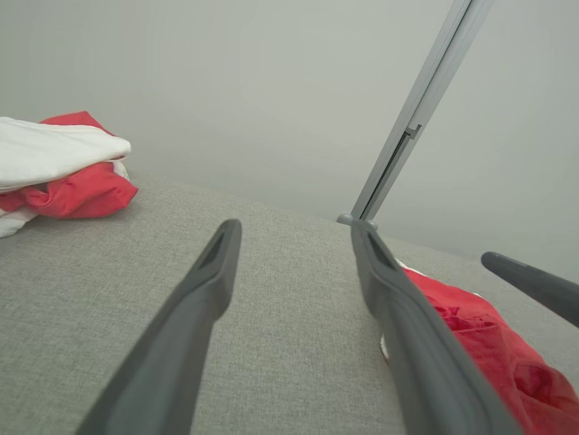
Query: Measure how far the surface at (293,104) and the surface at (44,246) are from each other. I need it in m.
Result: 0.505 metres
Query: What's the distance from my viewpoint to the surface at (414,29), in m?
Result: 0.542 metres
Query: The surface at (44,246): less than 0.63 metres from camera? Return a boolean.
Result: true
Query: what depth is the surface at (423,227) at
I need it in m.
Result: 0.777 metres
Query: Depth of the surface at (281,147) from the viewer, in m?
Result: 0.677 metres
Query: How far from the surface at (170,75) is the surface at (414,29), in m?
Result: 0.494 metres
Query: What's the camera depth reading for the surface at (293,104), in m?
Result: 0.627 metres
